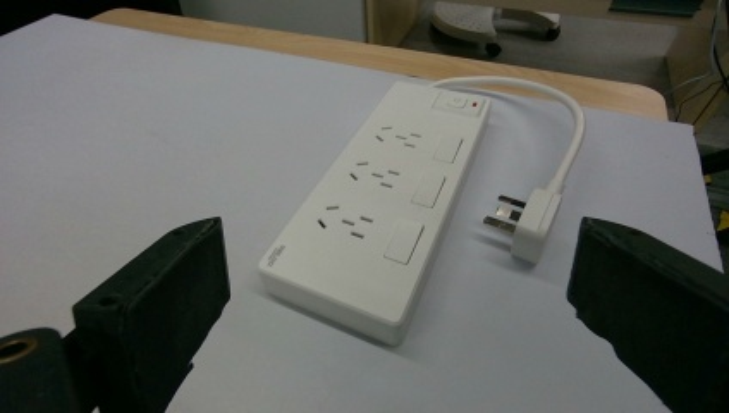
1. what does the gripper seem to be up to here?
it looks like it's open and getting ready to pick something up off the table, though nothing's been grabbed yet.
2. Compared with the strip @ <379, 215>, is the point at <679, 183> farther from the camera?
Yes.
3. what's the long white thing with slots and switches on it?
it's a power strip with three outlets.
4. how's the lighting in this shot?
a bit dim
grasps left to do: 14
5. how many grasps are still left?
there are 14 grasps left to do.
